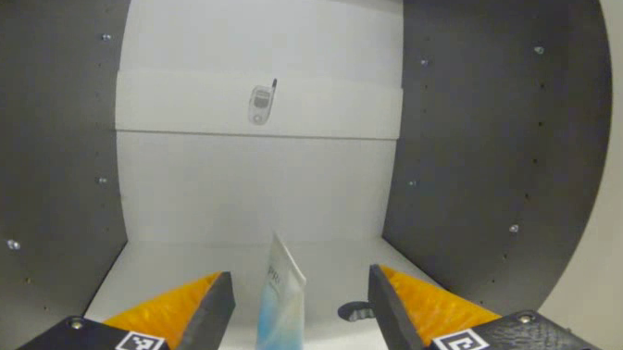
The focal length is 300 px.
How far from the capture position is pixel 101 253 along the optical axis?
25.0cm

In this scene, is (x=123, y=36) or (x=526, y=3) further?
(x=123, y=36)

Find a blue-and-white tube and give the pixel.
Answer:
(280, 318)

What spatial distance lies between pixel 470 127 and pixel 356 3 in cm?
22.8

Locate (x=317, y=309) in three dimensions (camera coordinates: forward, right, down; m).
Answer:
(0.282, 0.008, 0.161)

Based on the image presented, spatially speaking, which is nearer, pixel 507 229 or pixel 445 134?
pixel 507 229

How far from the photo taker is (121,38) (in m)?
0.251

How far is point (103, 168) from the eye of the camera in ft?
0.859

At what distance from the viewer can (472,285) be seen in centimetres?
25.4

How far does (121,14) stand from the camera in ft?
0.764

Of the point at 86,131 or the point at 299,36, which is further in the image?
the point at 299,36

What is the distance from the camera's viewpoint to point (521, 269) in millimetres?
197

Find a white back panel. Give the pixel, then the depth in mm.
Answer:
(260, 37), 294 mm

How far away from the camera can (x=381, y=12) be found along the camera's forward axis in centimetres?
33.3

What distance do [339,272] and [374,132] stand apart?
209mm

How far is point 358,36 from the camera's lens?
334 mm

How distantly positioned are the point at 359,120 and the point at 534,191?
0.773ft

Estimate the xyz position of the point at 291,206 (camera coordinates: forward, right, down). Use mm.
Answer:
(377, -26, 47)

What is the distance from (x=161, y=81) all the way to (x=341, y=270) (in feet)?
1.072
